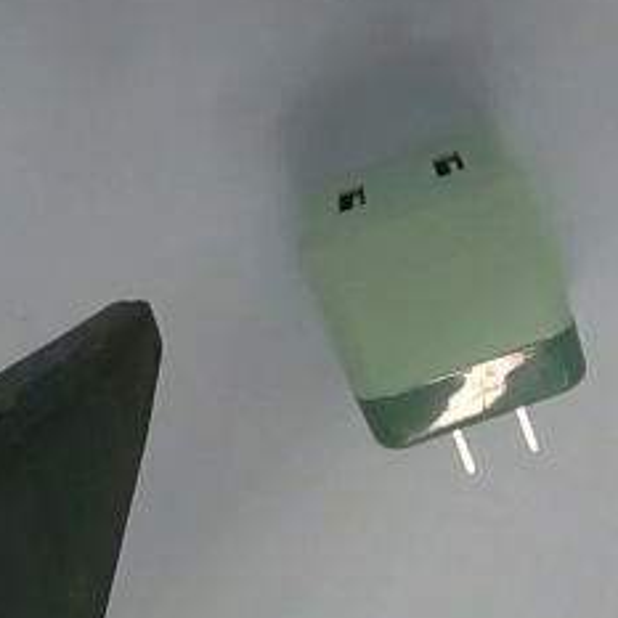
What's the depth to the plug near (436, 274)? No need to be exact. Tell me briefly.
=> It's 181 mm away.
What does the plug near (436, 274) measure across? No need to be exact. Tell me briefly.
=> 42 mm, roughly.
